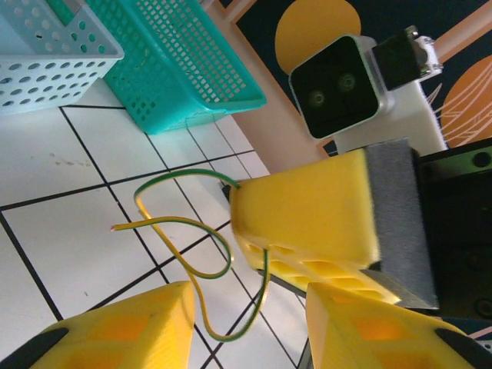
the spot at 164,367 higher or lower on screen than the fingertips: lower
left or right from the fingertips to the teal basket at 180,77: left
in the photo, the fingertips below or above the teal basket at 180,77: below
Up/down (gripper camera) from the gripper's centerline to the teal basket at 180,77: up
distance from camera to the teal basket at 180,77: 33 cm
